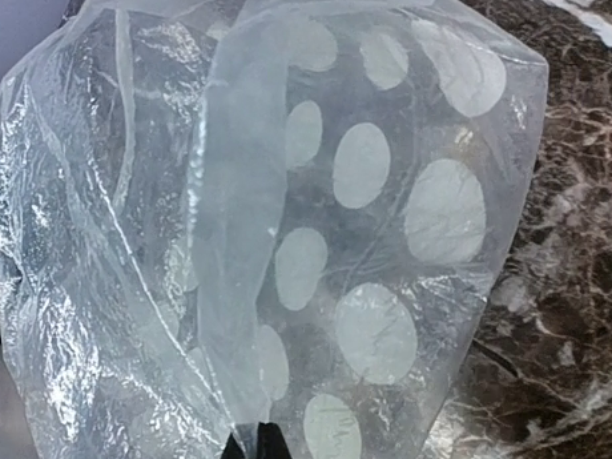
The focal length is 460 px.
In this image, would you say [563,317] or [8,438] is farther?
[8,438]

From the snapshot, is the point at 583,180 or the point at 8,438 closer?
the point at 583,180

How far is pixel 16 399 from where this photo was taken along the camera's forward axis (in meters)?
0.439

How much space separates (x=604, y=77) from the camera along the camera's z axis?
0.359 ft

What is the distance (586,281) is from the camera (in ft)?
0.358

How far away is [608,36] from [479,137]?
53 mm

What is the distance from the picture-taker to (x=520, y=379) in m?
0.117

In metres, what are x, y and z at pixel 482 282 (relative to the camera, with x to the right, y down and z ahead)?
(0.052, 0.016, 0.128)

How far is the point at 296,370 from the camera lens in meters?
0.129

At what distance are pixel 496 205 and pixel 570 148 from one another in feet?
0.092

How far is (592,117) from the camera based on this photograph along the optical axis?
11.2cm

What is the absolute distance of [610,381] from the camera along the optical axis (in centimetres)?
10.0

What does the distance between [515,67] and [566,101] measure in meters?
0.019

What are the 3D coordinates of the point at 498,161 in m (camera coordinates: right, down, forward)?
(0.057, -0.019, 0.127)

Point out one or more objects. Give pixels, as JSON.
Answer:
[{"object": "bag", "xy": [281, 197]}]

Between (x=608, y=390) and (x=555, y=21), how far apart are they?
10.9 centimetres

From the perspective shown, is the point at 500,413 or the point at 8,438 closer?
the point at 500,413

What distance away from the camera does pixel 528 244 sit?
0.401ft
